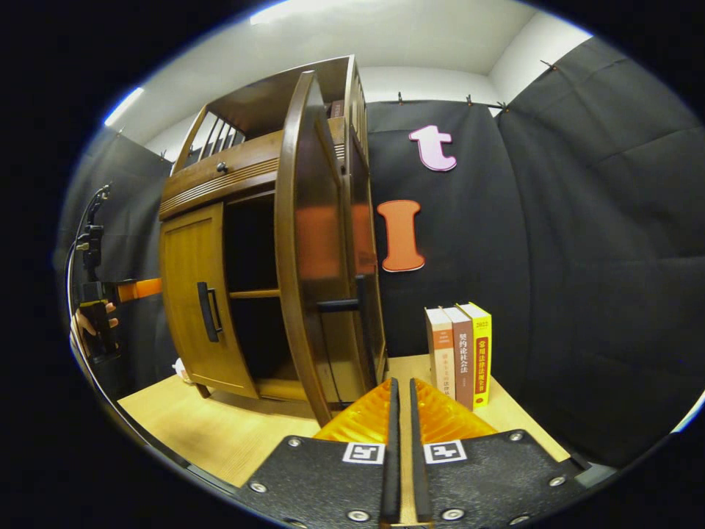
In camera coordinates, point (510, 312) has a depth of 83.2 centimetres.
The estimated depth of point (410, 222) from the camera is 93.1 centimetres.
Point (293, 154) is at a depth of 12.3 centimetres.
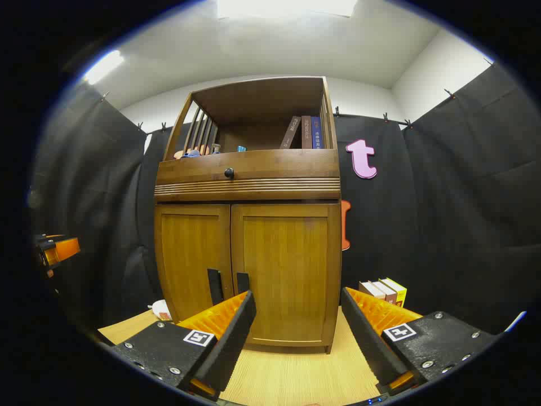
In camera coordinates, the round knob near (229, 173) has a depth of 45.9 centimetres.
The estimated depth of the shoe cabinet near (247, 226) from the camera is 45.9 centimetres.
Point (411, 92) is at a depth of 127.8 centimetres.
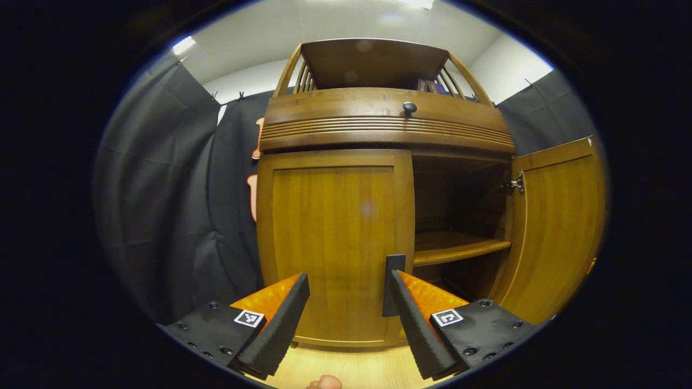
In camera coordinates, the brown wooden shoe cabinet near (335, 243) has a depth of 27.9 centimetres.
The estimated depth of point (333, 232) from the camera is 28.0 centimetres.
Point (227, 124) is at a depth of 84.8 centimetres.
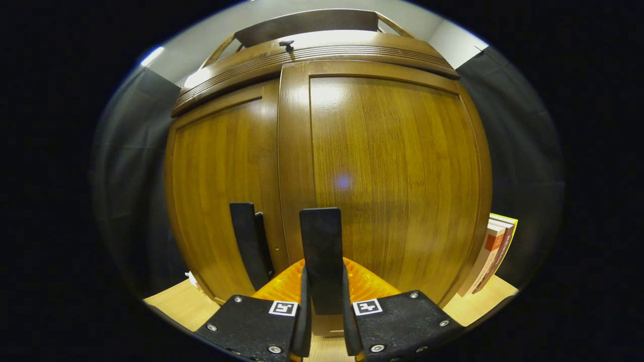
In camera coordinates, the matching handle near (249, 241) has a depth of 14.8 centimetres.
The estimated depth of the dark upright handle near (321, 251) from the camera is 11.6 centimetres.
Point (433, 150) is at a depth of 15.6 centimetres.
